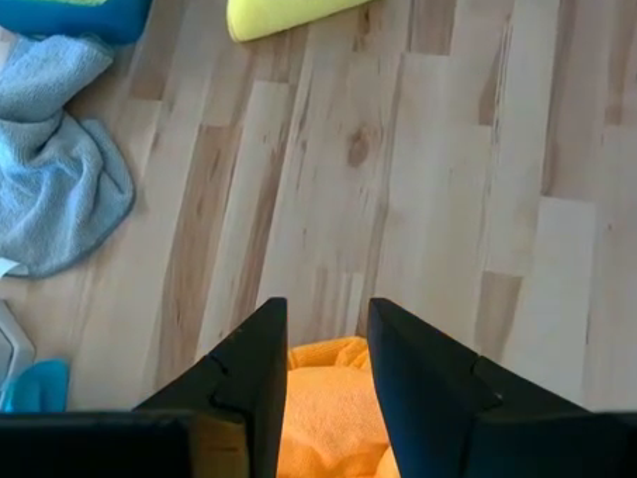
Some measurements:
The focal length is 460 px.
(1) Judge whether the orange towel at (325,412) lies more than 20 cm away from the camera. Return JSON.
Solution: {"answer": true}
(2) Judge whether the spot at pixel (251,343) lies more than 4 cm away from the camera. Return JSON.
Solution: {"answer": true}
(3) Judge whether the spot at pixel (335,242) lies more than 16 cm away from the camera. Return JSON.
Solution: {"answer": true}
